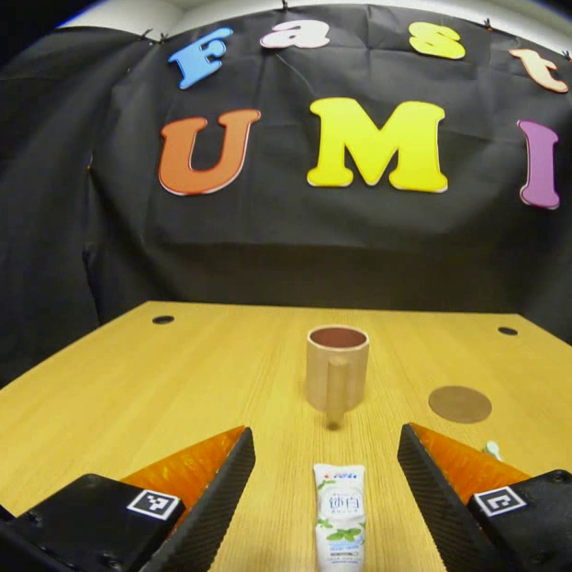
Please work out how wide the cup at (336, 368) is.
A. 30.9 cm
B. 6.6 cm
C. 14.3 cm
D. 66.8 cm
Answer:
B
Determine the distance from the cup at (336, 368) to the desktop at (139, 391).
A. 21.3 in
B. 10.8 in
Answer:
B
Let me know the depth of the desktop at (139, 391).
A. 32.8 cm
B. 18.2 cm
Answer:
A
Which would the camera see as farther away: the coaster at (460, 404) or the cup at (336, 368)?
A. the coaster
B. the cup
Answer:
A
